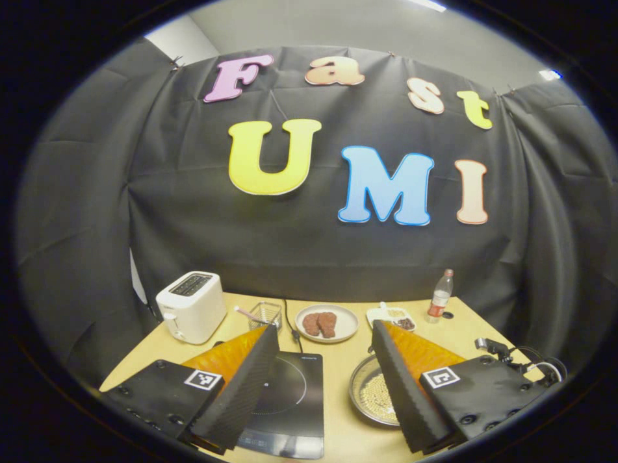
From the lens, the bench seen at (352, 359) is about 474 mm away.
The point at (369, 364) and the point at (246, 193) differ in depth, and the closer of them is the point at (369, 364).
The camera is separated from the point at (302, 189) by 736 mm.
The point at (453, 276) appears at a camera distance of 761 mm.
